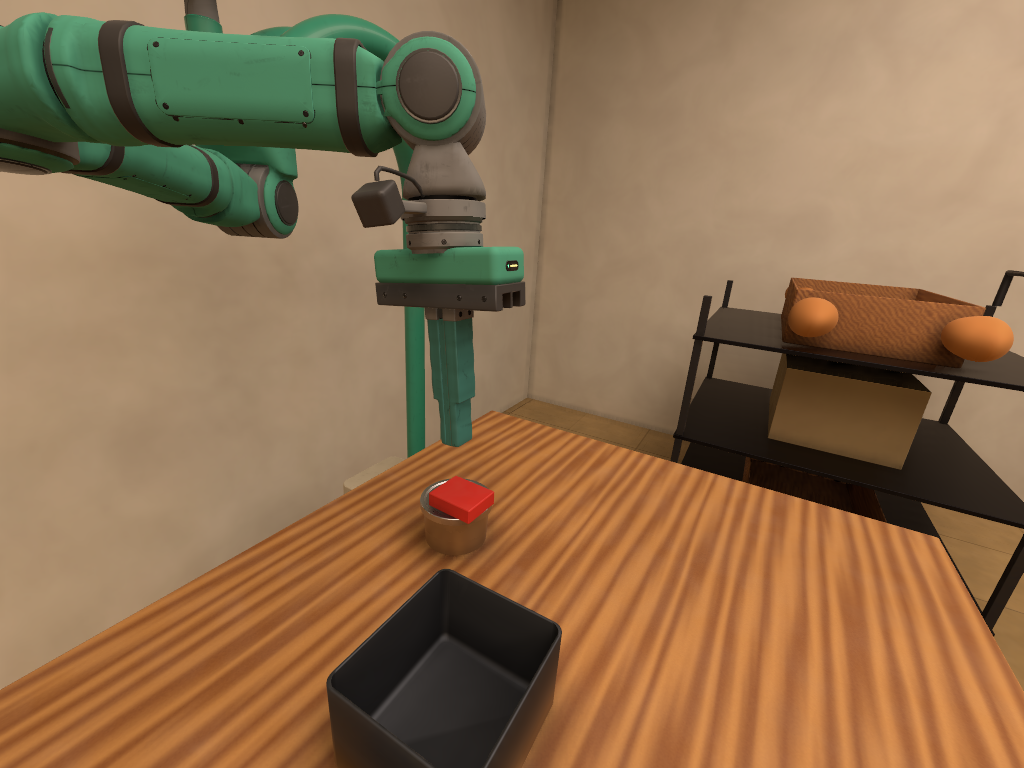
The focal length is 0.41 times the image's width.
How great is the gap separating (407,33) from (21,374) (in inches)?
66.75

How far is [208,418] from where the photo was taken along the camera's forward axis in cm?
139.0

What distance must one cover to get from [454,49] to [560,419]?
2.826 meters

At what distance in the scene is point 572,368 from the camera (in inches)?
124.85

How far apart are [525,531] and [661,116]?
2.697 m

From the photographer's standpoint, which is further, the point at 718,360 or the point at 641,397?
the point at 641,397

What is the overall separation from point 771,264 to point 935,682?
2439 millimetres

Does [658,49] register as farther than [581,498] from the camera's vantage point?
Yes

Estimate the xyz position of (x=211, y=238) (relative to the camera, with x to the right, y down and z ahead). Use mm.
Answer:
(-880, -426, 1289)

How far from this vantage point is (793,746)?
34.4 cm

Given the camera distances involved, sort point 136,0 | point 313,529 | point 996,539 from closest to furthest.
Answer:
point 313,529, point 136,0, point 996,539

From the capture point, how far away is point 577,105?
2.698 m

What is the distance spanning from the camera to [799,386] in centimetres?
157.1

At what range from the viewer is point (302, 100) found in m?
0.314

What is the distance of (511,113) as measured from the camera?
244.7 cm

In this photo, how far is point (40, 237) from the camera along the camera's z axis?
0.990 metres

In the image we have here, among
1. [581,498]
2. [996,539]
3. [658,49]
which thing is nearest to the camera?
[581,498]

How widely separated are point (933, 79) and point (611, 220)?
1.517 meters

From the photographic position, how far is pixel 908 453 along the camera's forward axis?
63.53 inches

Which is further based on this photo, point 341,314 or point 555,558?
point 341,314

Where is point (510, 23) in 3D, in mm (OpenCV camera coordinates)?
(-8, -1861, 2271)

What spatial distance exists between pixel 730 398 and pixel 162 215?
7.284ft

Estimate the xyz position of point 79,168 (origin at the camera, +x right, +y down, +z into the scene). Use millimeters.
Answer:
(-437, -218, 444)
